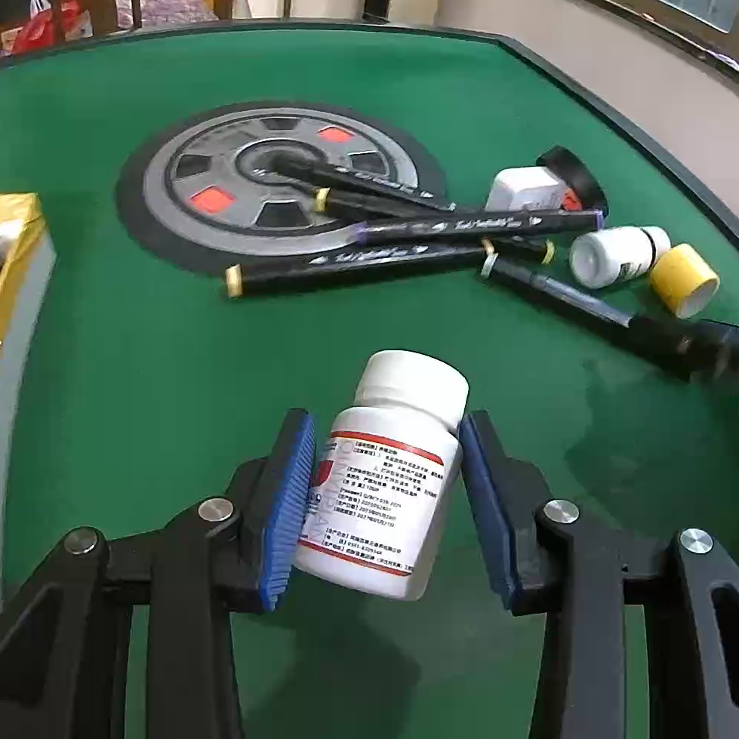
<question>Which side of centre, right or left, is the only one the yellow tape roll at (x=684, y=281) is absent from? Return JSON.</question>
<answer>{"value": "left"}</answer>
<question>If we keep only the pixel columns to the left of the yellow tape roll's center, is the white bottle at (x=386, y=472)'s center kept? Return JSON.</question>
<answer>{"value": "yes"}</answer>
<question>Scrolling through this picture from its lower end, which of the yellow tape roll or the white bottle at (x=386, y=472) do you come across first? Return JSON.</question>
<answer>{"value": "the white bottle"}</answer>
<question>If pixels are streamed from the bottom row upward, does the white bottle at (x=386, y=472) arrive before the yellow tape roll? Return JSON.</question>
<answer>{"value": "yes"}</answer>
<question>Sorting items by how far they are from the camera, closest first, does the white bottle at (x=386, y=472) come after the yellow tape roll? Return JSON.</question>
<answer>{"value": "no"}</answer>
